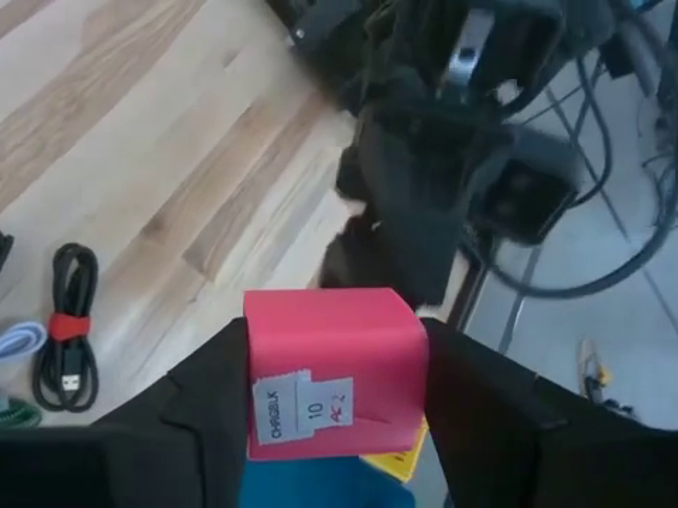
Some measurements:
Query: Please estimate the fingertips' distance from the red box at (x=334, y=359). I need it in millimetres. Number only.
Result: 15
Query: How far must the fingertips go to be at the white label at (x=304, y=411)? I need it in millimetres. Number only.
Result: 20
